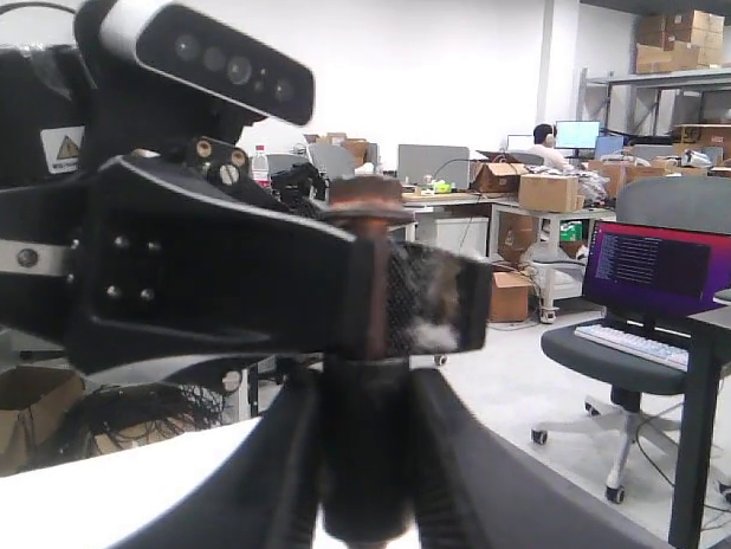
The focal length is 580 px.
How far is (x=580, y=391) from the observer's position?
8.373 ft

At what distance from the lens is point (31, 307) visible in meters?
0.140

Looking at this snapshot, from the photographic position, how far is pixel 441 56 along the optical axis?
15.006 ft

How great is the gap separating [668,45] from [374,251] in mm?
5459

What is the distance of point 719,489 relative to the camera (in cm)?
183.9

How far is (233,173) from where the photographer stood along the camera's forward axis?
192 mm

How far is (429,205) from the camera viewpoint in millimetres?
3495

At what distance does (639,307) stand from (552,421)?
1.702 feet

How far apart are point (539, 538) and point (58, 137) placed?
0.188 metres

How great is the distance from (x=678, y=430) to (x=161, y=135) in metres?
2.264

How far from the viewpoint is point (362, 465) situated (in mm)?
105

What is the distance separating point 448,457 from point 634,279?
2098 millimetres

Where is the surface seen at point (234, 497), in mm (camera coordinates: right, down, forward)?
(-16, 28, 74)

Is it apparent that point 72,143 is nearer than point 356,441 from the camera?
No

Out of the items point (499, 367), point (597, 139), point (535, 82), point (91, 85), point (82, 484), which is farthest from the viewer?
point (535, 82)

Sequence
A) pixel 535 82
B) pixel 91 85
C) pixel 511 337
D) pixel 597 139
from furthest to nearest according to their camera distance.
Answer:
pixel 535 82 → pixel 597 139 → pixel 511 337 → pixel 91 85

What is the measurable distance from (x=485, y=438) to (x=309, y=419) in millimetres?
28

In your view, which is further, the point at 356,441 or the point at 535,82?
the point at 535,82

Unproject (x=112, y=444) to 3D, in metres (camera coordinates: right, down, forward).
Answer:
(-0.766, 0.514, 1.797)

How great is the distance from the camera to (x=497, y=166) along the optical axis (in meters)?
3.827

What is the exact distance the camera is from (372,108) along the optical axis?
4.503 metres

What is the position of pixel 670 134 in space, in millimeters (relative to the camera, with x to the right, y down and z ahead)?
(2509, -1157, 4783)

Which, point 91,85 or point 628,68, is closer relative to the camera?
point 91,85
